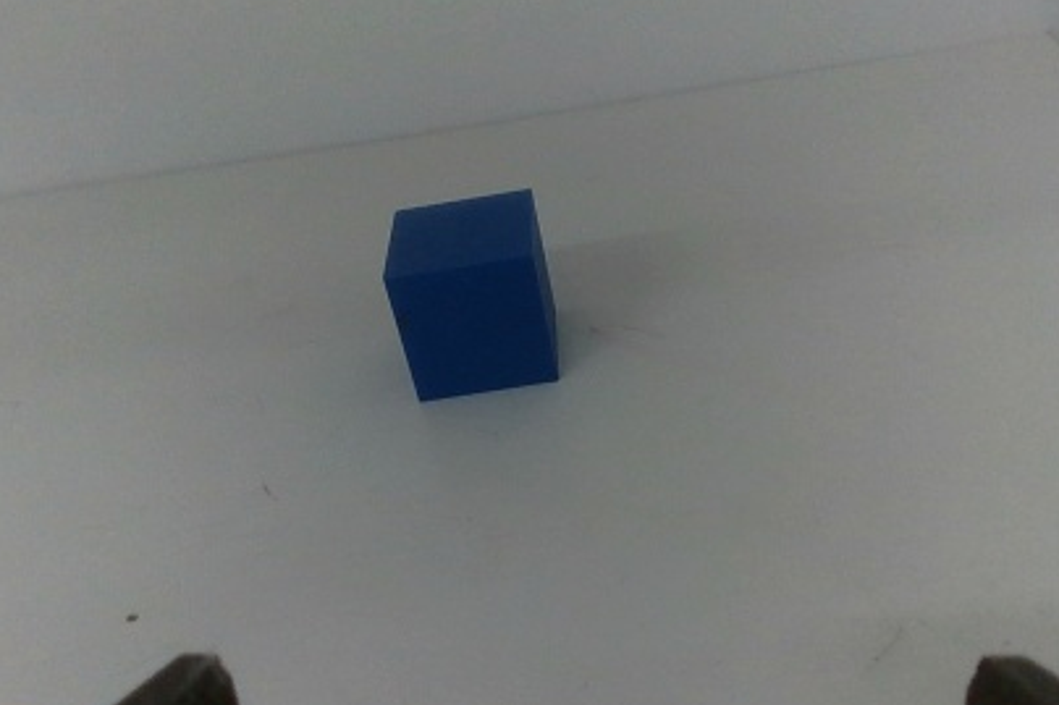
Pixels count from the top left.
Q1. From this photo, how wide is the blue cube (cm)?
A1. Around 5.4 centimetres.

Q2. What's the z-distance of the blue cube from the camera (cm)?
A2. Around 39.8 centimetres.

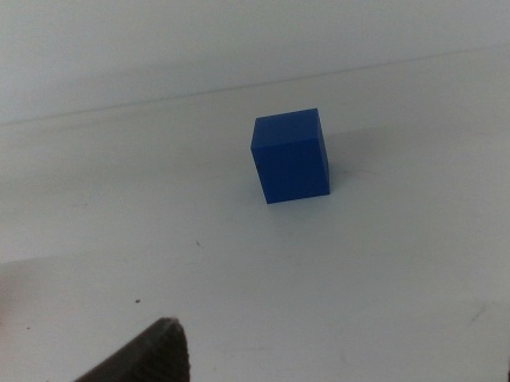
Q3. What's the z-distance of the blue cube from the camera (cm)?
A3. Around 39.8 centimetres.

